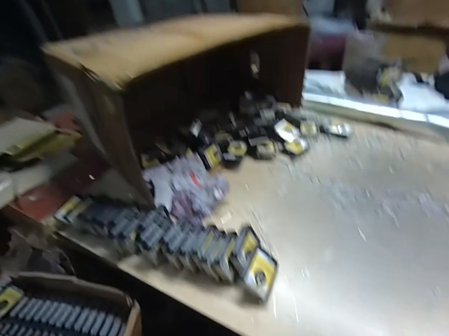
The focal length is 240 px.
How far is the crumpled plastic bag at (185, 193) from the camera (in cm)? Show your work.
Edge pixels: (144, 169), (203, 222)
Real size ≈ 19.7 cm
Size in pixels = sqrt((203 - 144)^2 + (222 - 169)^2) = 79 px
Distance = focal length * real size / size in pixels = 240 * 19.7 / 79 = 59.8 cm
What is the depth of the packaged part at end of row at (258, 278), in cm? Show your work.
Edge pixels: (270, 255), (252, 294)
Real size ≈ 7.4 cm
Size in pixels = sqrt((270 - 252)^2 + (294 - 255)^2) = 43 px
Distance = focal length * real size / size in pixels = 240 * 7.4 / 43 = 41.3 cm
